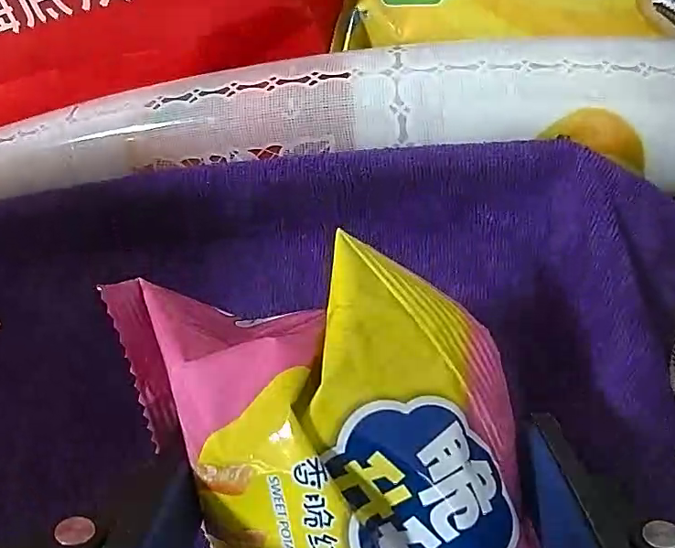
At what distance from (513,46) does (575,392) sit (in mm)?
114

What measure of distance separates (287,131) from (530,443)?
124 mm

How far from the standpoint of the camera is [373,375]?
9.1 cm

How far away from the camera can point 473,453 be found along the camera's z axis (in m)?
0.090

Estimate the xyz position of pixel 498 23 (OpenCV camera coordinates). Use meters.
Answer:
(0.062, -0.098, 0.198)

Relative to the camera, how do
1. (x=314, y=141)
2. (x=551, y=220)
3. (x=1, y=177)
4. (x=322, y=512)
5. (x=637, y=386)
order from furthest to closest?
(x=1, y=177), (x=314, y=141), (x=551, y=220), (x=637, y=386), (x=322, y=512)

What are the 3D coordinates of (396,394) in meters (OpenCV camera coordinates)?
(0.010, 0.020, 0.091)

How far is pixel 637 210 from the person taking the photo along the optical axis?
150 millimetres

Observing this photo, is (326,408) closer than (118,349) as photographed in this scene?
Yes

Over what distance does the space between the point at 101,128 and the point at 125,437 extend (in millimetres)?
110

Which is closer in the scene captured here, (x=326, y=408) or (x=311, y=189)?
(x=326, y=408)

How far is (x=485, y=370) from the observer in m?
0.101

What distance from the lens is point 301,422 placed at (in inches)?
3.46

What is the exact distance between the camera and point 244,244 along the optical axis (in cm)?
19.5

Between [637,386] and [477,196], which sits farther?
[477,196]

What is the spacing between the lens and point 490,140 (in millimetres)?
167

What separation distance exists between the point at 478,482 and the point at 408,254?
9.7cm

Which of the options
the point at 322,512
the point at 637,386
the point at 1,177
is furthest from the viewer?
the point at 1,177

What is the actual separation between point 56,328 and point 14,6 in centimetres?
13.9

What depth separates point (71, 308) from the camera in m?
0.203

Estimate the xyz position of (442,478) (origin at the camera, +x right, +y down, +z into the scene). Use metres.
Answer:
(0.017, 0.033, 0.087)

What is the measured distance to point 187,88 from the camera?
18.5 centimetres

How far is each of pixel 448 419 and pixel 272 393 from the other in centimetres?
3.0
